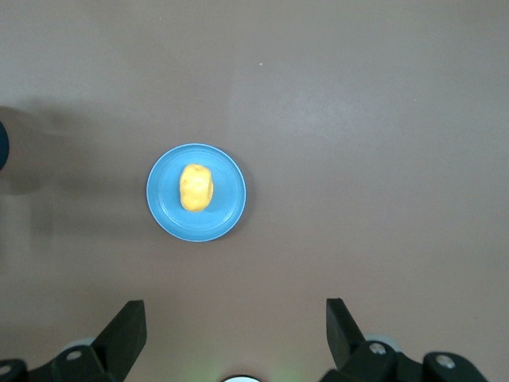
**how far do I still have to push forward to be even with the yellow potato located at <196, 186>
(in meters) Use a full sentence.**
Only counting the approach direction, the yellow potato located at <196, 186> is forward of the fingertip plane by 0.422m.

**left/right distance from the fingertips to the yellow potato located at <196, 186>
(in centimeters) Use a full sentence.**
The horizontal offset in the image from the tool tip to the yellow potato located at <196, 186> is 9.7cm to the left.

